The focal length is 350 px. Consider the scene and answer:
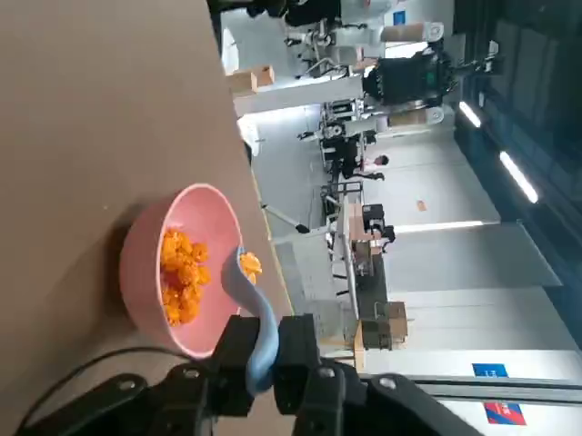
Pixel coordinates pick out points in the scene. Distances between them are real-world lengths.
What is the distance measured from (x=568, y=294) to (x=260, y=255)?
5.614m

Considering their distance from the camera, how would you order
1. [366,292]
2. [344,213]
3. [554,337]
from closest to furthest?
1. [344,213]
2. [366,292]
3. [554,337]

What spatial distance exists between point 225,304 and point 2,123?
0.213 m

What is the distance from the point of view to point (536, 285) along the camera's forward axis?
5.038m

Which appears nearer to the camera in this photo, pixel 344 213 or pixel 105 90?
pixel 105 90

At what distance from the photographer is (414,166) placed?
23.503 feet

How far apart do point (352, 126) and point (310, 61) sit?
4148mm

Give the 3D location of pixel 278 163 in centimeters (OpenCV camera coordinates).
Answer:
(-16.5, -64.3, 385.8)

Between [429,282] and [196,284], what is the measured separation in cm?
569.3

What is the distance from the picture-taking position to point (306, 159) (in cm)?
540.5

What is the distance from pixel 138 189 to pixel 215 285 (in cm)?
11.3

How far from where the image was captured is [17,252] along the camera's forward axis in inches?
7.41

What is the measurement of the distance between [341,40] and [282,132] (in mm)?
2260

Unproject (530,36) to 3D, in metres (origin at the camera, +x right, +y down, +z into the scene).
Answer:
(3.652, -2.858, 5.380)

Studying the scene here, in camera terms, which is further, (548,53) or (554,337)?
(548,53)

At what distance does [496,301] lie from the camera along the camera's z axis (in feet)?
16.281

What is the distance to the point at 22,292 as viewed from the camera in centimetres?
18.9

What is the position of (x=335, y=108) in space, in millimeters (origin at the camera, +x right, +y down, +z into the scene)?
(921, -2530, 7843)

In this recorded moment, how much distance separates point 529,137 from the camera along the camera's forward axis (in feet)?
17.909

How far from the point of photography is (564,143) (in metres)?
4.703

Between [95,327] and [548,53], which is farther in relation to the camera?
[548,53]

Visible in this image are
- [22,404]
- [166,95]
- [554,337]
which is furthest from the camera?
[554,337]

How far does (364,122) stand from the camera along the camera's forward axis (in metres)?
2.084
